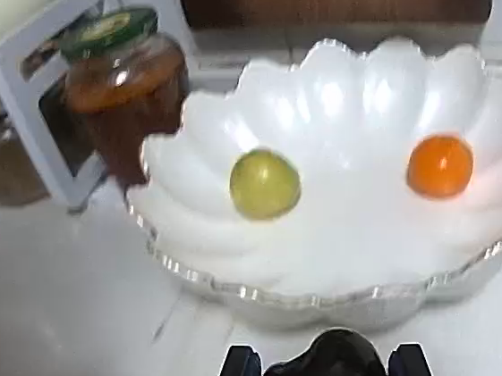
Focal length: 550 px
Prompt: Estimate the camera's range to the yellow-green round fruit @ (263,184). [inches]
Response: 14.2 in

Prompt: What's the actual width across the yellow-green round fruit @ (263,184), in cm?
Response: 4.8 cm

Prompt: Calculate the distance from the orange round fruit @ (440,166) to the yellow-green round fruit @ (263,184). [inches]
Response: 4.6 in

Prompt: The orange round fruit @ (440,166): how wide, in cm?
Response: 4.5 cm

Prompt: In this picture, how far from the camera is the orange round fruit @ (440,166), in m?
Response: 0.355 m

